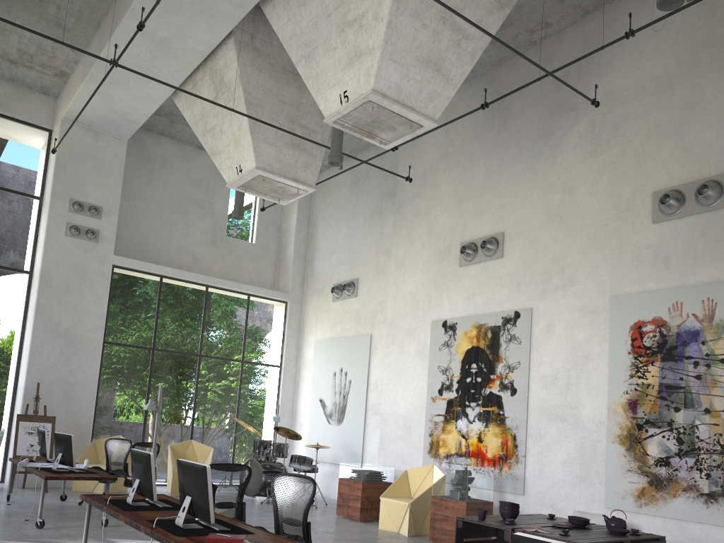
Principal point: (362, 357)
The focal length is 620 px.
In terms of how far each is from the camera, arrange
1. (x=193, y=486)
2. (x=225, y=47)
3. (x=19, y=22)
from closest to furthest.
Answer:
(x=193, y=486)
(x=225, y=47)
(x=19, y=22)

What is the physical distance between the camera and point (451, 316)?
1162 centimetres

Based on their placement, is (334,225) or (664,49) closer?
(664,49)

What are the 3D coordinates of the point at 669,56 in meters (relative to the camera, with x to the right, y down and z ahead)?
(4.36, -4.29, 8.82)

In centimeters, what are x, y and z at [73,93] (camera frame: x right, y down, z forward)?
(-578, -530, 1246)

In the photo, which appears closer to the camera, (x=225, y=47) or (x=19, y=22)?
(x=225, y=47)

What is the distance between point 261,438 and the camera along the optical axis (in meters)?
36.1

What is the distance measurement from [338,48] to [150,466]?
19.4ft

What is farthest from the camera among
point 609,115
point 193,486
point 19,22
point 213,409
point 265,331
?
point 265,331

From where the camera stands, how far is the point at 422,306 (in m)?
12.3

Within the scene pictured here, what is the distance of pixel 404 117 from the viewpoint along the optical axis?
27.7 ft

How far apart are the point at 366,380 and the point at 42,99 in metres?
9.59

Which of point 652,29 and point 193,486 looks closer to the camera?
point 193,486

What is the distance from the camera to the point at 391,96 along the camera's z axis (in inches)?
319

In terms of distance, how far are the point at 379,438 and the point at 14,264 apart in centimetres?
2490

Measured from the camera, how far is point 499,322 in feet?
34.9

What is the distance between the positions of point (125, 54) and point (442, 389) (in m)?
8.14

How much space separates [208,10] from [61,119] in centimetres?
565

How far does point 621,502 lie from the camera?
8.50m

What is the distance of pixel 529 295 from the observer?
10241 millimetres

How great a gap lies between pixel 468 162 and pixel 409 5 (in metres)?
4.55

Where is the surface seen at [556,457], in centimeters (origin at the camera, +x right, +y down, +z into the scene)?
(295, 151, 944)

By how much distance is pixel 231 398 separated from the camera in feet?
113
